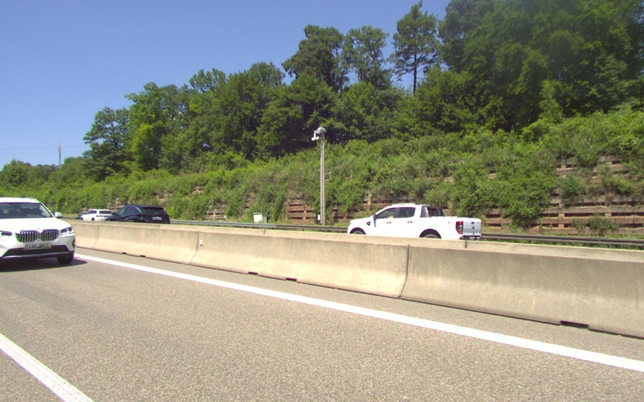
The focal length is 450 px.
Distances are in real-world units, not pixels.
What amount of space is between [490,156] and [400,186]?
700cm

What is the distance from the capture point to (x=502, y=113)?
46.8 meters

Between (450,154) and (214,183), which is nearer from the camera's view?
(450,154)

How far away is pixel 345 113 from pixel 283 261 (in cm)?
5537

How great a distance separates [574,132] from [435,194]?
31.2 ft

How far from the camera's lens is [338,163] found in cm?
3981

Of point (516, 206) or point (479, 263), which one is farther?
point (516, 206)

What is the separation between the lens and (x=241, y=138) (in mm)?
76611

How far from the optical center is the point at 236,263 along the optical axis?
9.72 metres

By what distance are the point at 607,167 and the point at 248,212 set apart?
30867 mm

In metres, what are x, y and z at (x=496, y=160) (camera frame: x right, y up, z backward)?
(11.69, 2.63, -29.83)

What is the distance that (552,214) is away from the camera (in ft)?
87.7

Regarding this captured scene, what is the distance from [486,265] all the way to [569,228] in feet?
76.0

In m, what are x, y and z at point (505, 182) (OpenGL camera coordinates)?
(11.84, 1.16, -28.69)

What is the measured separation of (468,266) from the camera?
245 inches

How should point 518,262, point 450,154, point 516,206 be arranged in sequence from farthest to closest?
1. point 450,154
2. point 516,206
3. point 518,262

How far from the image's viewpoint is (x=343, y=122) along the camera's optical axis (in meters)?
64.4

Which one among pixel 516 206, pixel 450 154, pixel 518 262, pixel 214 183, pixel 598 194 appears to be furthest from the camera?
pixel 214 183

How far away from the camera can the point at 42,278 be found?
364 inches

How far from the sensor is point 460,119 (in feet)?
160

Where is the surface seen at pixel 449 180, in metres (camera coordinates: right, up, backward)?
(9.17, 1.41, -31.98)

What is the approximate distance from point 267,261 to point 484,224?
8.03m

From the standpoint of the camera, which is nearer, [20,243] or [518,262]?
[518,262]
